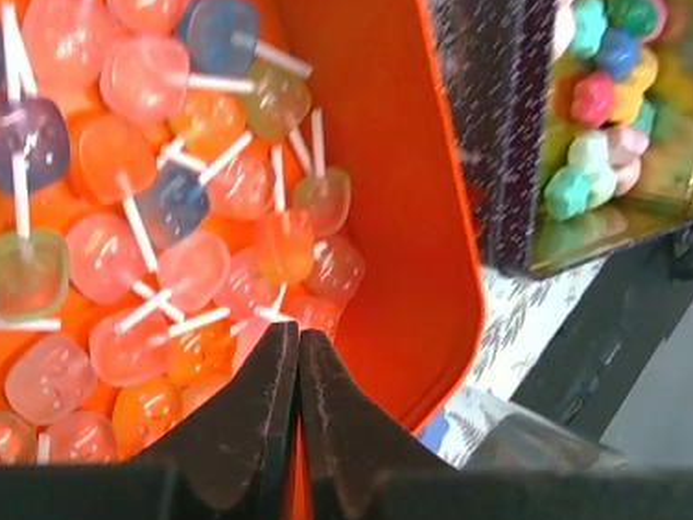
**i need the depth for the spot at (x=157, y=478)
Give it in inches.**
1.3

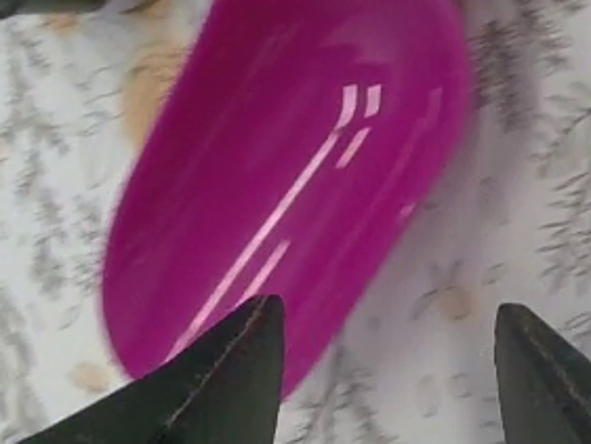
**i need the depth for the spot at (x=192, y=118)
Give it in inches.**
7.3

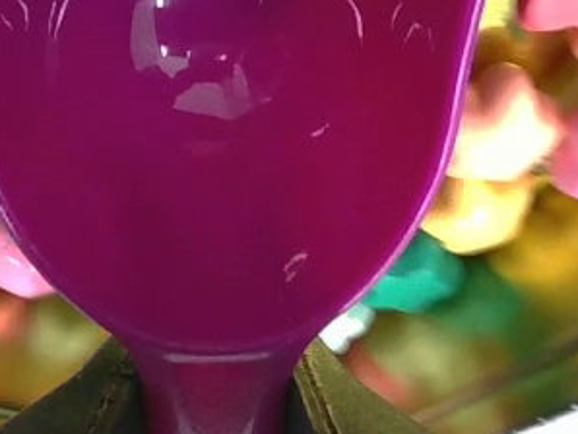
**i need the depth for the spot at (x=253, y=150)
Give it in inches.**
4.1

